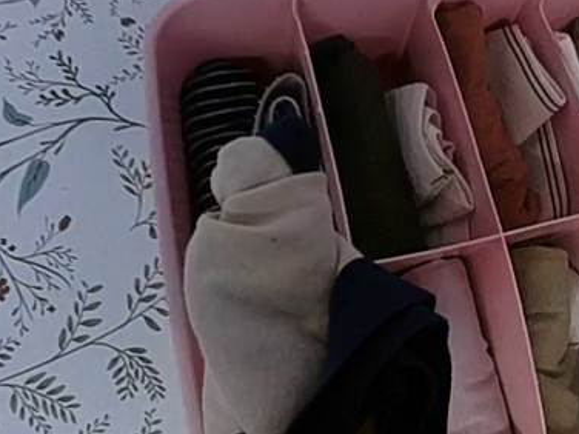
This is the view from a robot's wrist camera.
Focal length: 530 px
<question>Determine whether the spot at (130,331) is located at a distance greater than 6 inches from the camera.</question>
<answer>Yes</answer>
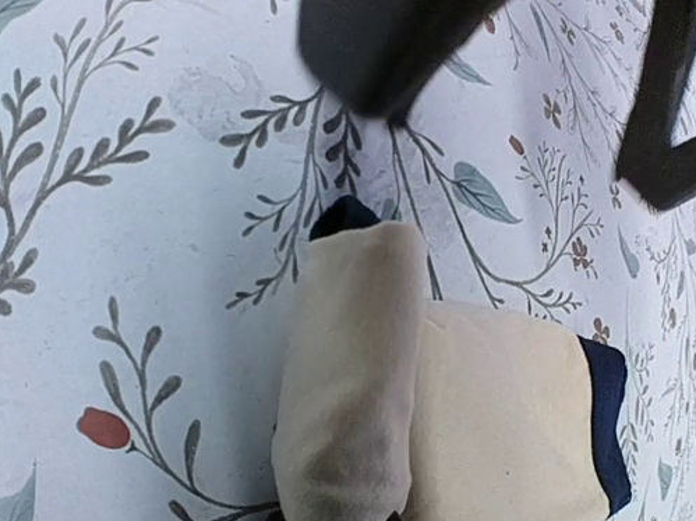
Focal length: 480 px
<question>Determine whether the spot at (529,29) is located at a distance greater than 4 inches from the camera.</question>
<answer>Yes</answer>
